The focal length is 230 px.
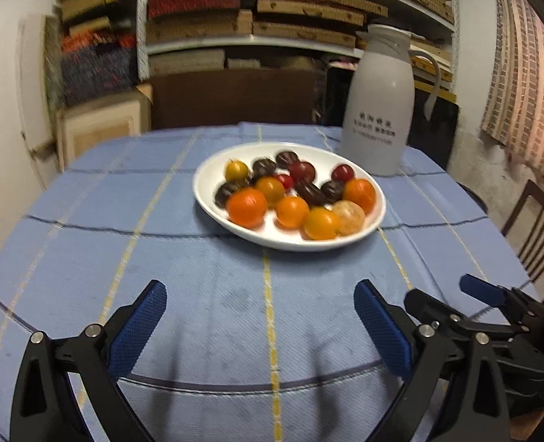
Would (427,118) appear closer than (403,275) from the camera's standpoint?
No

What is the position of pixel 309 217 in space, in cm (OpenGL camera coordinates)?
(3.9, 0.4, -23.8)

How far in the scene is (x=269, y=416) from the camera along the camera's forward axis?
0.121m

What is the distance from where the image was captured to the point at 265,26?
2.668 ft

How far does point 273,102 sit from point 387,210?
0.935m

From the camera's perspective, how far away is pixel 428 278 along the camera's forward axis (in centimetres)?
22.4

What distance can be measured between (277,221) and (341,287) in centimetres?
11.0

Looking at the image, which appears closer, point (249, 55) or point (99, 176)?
point (99, 176)

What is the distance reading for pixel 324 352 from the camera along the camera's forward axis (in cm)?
16.3

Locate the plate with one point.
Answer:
(207, 200)

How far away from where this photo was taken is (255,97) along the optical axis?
3.335 ft

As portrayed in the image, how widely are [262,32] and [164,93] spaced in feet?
1.878

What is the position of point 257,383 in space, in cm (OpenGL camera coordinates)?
(-0.9, -12.1, -14.1)

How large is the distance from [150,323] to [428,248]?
1.061 feet

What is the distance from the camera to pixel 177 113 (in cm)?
98.8

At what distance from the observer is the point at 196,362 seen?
148mm

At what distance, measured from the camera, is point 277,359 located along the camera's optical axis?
0.157 meters

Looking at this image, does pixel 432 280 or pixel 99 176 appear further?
pixel 99 176
